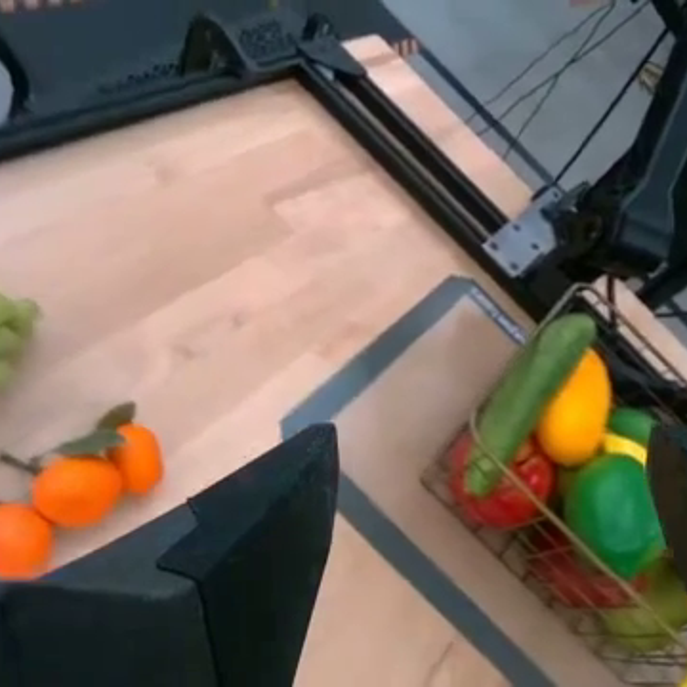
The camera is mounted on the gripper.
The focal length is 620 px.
If the cucumber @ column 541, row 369 tows the leaf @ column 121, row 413 behind it, which way is the pair heading in the image, left or right?
right
For an observer opposite the camera and looking at it, does the leaf appear to the right of the cucumber?
yes
If only the right half of the picture were blacked out, would the basket @ column 623, row 619 be mostly blacked out too?
yes
